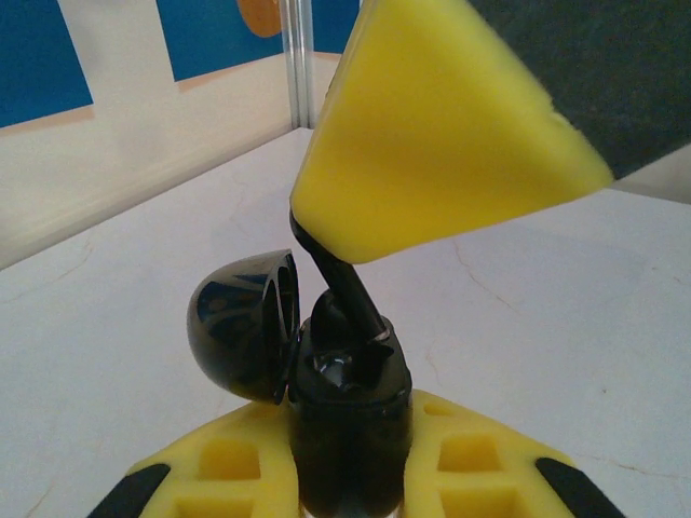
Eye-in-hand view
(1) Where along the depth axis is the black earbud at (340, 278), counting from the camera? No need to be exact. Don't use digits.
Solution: seven centimetres
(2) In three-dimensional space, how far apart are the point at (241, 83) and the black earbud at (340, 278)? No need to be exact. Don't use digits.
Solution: seventy-two centimetres
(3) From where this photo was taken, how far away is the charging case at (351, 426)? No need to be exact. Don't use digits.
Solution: six centimetres
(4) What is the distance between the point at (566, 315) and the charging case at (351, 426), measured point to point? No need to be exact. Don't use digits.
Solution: thirty-eight centimetres
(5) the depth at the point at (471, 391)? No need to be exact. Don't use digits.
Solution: thirty-two centimetres
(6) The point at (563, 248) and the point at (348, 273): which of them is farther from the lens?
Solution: the point at (563, 248)
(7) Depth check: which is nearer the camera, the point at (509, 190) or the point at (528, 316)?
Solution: the point at (509, 190)
